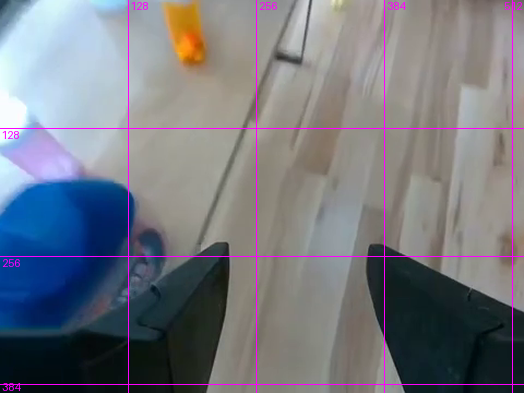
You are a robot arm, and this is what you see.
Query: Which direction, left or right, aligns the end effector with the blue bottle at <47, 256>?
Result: left
